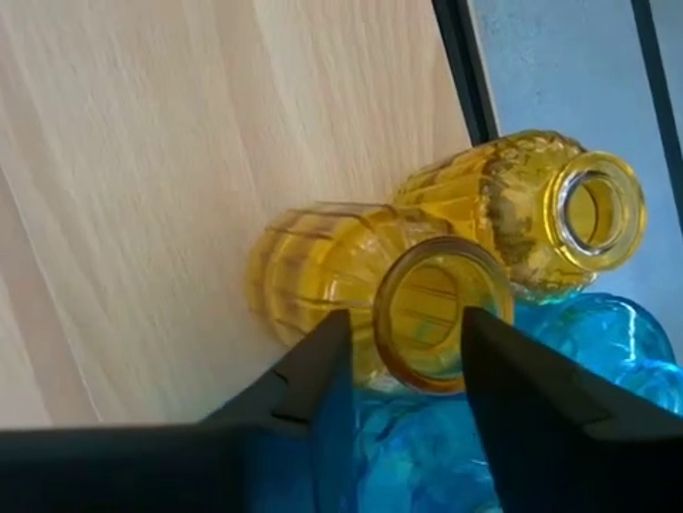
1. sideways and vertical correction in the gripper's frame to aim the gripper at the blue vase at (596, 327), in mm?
69 millimeters right / 20 millimeters down
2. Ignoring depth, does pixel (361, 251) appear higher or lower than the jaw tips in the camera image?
higher
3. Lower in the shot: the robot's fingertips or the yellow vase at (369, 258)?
the robot's fingertips
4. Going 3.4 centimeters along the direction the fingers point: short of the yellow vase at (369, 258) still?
no
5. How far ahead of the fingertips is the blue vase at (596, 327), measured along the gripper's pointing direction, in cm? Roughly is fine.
4 centimeters
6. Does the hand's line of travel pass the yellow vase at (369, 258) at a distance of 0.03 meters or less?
yes
